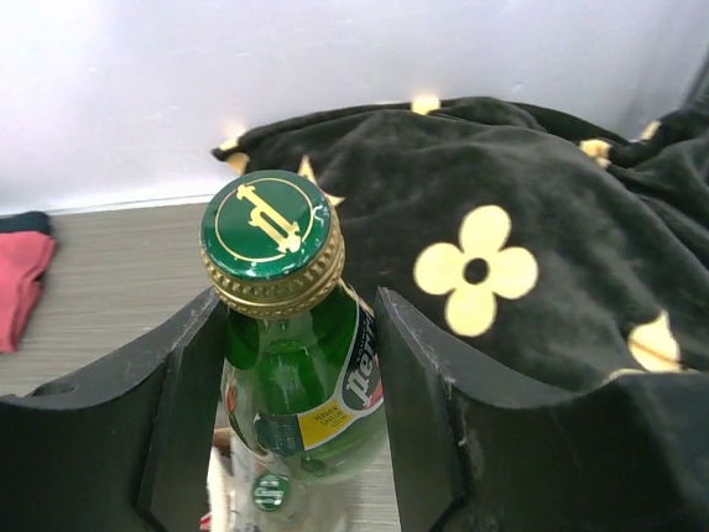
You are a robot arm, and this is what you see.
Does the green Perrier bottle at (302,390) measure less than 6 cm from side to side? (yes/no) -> yes
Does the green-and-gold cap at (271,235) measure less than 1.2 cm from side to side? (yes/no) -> no
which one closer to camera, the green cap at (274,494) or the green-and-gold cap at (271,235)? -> the green-and-gold cap
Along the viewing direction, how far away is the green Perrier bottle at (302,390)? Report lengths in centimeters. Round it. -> 13 cm
